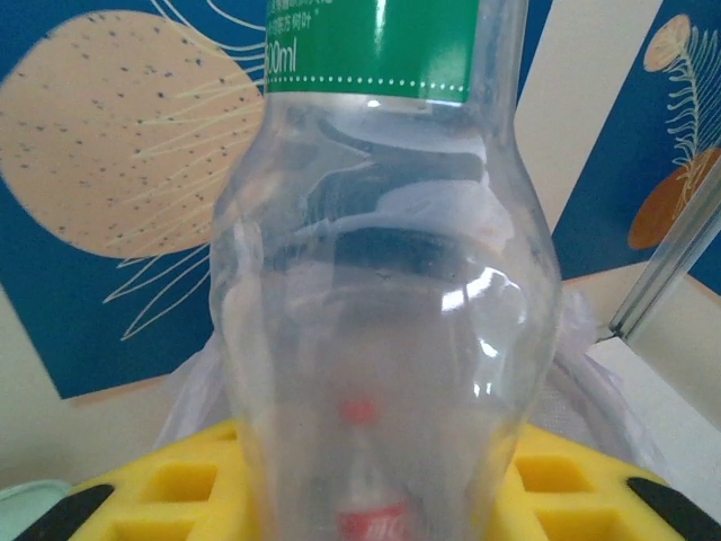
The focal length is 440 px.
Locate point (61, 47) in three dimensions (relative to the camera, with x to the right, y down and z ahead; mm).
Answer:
(-163, -121, 239)

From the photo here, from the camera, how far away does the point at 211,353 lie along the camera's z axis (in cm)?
24.1

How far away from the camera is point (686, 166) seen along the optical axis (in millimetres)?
560

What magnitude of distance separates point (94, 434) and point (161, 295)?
184mm

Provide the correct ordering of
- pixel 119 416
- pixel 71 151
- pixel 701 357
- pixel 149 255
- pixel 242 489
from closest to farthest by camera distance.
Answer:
pixel 242 489, pixel 71 151, pixel 149 255, pixel 119 416, pixel 701 357

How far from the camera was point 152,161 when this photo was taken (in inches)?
11.65

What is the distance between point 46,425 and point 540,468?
474 millimetres

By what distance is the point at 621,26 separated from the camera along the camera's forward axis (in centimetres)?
38.1

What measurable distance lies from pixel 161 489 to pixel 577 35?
0.43 metres

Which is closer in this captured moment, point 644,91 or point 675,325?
point 644,91

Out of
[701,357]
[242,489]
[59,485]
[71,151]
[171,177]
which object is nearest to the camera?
[242,489]

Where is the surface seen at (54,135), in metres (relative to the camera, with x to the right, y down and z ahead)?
(-0.184, -0.080, 0.263)

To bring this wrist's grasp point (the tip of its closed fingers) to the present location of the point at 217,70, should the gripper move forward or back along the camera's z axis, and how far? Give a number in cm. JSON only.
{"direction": "forward", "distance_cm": 18.3}

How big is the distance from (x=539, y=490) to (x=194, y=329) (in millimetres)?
388

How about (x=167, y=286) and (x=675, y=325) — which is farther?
(x=675, y=325)

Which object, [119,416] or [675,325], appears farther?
[675,325]

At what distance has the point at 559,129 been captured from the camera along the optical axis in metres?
0.43

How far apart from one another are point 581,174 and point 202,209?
0.40 metres

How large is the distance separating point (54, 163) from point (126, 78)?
72 millimetres

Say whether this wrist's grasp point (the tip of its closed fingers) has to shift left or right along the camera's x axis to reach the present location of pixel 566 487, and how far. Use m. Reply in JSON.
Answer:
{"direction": "right", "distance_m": 0.030}

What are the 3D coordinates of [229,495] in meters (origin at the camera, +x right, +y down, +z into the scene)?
(-0.018, 0.031, 0.060)

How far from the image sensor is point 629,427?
0.25 metres

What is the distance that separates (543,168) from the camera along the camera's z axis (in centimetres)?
45.3

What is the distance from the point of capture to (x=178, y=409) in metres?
0.21

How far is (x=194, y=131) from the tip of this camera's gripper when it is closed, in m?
0.26

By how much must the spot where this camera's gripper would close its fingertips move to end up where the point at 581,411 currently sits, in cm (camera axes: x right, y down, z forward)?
(13.7, 5.4, 18.3)

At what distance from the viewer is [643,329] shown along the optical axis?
742 millimetres
